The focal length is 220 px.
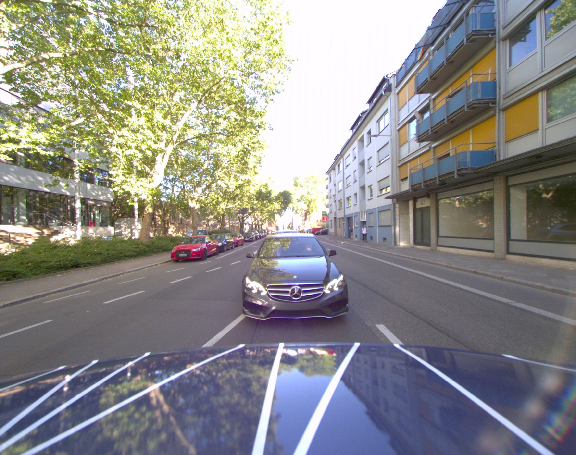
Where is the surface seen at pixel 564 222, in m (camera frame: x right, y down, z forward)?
(15.76, -0.25, 13.16)

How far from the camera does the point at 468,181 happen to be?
10601 millimetres

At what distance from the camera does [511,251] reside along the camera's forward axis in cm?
888

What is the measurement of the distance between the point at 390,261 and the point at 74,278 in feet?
45.3

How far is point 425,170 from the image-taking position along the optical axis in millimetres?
11757

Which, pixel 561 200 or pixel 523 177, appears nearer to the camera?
pixel 523 177

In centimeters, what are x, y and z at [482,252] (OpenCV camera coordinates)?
(861, 111, 1013)

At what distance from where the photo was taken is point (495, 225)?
9402 mm

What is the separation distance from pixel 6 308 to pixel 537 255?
15.8 metres

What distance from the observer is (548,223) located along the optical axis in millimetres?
13126

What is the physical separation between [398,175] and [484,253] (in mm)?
8842

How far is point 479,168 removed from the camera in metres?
9.28

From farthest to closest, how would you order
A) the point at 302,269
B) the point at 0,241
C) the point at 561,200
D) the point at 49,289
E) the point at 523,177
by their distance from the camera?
the point at 561,200
the point at 0,241
the point at 523,177
the point at 49,289
the point at 302,269

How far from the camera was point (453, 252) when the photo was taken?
38.9ft

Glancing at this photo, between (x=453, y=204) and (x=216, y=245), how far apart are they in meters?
14.6

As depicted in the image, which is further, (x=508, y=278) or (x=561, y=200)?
(x=561, y=200)

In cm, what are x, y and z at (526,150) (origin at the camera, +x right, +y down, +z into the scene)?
(864, -280, 839)

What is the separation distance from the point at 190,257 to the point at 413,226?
46.6 feet

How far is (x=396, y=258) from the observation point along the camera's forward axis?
41.5 feet

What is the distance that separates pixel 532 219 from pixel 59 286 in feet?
73.5

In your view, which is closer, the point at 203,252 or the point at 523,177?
the point at 523,177

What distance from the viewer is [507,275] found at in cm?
735

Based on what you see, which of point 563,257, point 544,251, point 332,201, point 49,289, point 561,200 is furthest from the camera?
point 332,201
